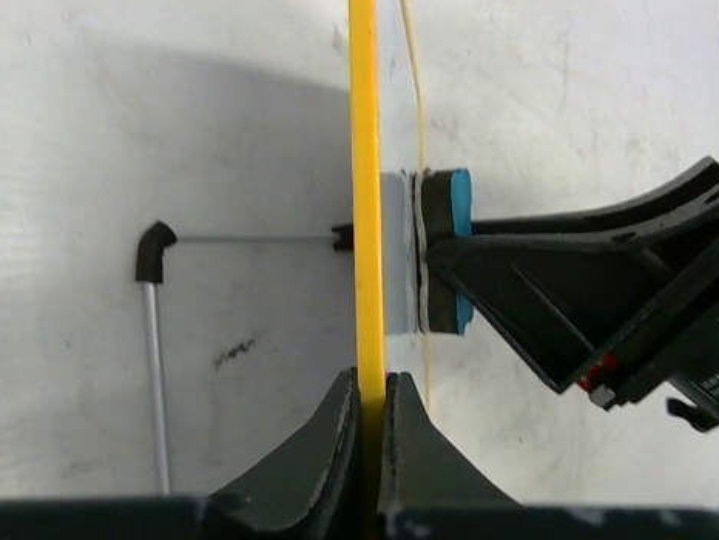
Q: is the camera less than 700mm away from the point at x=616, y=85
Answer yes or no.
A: yes
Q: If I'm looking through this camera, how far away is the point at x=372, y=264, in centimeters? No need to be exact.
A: 14cm
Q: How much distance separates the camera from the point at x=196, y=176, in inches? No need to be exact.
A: 11in
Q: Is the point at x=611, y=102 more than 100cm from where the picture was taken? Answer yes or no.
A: no
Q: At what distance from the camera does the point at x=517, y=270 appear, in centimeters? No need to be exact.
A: 24cm
